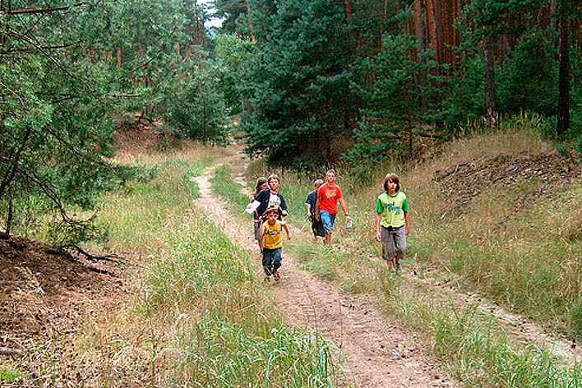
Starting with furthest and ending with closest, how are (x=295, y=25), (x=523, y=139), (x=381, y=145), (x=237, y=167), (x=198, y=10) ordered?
(x=198, y=10) > (x=237, y=167) > (x=295, y=25) > (x=381, y=145) > (x=523, y=139)

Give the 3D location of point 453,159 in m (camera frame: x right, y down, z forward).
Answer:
(4.74, -1.02, 14.21)

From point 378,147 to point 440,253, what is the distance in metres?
7.23

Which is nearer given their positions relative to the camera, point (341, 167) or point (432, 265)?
point (432, 265)

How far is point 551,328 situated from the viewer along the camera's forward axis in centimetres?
586

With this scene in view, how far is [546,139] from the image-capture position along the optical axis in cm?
1243

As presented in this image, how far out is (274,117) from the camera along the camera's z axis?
2120cm

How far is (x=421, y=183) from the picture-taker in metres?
13.4

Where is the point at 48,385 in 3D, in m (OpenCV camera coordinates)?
(-1.96, 1.55, 4.00)

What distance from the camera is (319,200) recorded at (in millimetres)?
9996

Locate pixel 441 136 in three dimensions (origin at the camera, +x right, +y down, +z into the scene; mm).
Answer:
(4901, -1883, 15816)

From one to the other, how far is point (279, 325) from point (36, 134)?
14.4 ft

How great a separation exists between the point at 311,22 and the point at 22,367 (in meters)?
16.6

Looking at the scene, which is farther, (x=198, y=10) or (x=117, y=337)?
(x=198, y=10)

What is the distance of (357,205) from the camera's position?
534 inches

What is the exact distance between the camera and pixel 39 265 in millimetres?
6805

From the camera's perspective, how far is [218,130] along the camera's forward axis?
43.3 metres

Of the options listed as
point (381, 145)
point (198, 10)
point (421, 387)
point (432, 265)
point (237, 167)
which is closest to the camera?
point (421, 387)

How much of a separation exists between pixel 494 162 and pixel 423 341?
28.4 ft

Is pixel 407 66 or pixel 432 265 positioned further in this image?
pixel 407 66

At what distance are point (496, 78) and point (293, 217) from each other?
901 cm

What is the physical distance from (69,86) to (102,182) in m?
1.42

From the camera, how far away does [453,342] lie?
505cm
